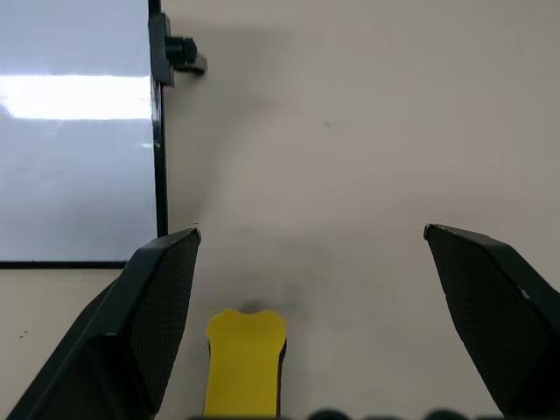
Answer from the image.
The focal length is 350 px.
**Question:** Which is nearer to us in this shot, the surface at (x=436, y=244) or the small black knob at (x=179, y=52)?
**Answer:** the surface at (x=436, y=244)

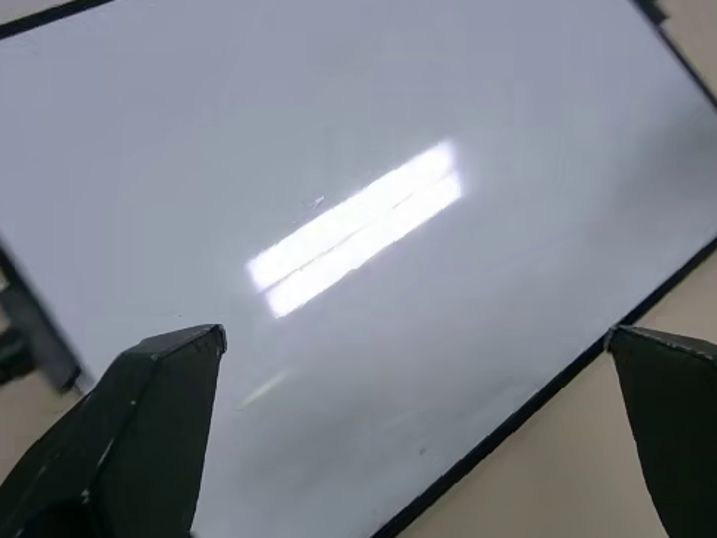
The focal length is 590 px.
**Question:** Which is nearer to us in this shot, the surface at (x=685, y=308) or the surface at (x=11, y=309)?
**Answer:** the surface at (x=11, y=309)

